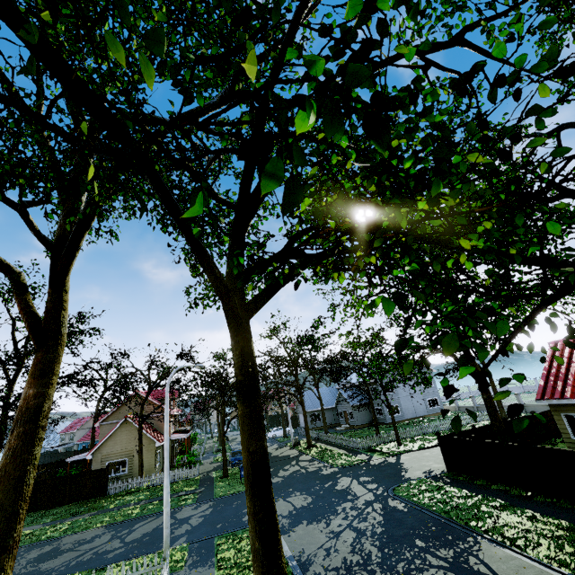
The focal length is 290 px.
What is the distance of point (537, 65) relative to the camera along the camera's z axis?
273 centimetres

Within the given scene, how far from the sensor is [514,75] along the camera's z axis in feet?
9.92

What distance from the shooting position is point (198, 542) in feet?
47.0

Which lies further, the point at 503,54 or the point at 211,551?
the point at 211,551

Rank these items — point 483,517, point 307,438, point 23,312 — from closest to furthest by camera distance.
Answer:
point 23,312 < point 483,517 < point 307,438

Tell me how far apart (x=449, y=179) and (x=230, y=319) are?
5.01m

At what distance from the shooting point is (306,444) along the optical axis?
1483 inches

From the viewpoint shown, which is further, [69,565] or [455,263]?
[69,565]

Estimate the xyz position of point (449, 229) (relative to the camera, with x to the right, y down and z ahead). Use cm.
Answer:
(230, -82, 407)

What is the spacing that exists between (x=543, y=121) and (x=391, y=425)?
4467 centimetres

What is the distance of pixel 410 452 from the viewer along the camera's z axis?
83.1 feet

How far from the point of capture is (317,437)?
40.0 m

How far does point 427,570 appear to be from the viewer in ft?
31.3

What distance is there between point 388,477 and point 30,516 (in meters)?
28.5

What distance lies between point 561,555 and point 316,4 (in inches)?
717

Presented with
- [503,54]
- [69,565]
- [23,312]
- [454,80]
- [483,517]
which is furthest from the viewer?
[69,565]

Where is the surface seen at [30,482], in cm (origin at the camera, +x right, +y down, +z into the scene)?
(-863, 654, 967)

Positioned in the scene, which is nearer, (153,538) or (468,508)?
(468,508)

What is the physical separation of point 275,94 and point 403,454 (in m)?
30.1

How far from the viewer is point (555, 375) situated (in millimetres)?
18016

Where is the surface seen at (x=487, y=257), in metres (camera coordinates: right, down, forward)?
(2.96, -0.45, 4.26)

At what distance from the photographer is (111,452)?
30219mm

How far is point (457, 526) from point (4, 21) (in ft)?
60.5
